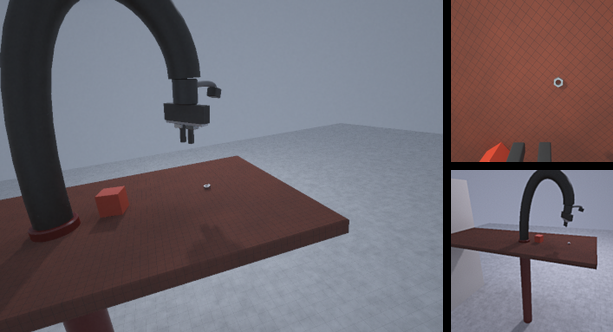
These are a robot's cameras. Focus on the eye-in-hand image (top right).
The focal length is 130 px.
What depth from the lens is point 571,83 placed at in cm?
22.4

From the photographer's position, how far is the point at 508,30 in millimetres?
227

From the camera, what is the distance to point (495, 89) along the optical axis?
0.874ft

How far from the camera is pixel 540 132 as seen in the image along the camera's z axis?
269 millimetres

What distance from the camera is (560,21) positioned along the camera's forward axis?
201mm

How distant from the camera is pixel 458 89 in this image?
28.8cm

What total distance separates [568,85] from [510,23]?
0.489ft

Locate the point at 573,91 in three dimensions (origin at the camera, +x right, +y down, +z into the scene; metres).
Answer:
(0.079, 0.021, 0.227)

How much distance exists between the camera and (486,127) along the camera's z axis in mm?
299

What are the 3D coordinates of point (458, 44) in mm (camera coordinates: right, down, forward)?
(-136, -69, 259)

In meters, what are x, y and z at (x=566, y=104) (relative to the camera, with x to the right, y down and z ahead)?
(0.068, 0.047, 0.238)

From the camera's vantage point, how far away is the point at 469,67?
0.876 feet

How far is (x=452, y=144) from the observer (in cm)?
33.9

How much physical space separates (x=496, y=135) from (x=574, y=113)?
18.2 centimetres

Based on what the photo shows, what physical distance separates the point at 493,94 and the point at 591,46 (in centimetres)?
21.1
